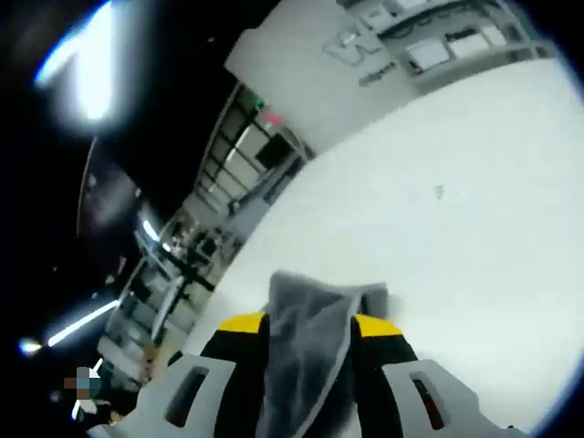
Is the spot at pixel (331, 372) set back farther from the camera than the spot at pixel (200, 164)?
No

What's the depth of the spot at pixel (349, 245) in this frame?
0.273 m

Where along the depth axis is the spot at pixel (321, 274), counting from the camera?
0.273 m

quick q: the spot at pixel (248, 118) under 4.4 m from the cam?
Yes

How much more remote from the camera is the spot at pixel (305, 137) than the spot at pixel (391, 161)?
2.169 m

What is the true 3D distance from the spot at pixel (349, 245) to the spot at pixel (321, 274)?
0.057 m

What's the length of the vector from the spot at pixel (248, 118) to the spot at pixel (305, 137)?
1.633 m

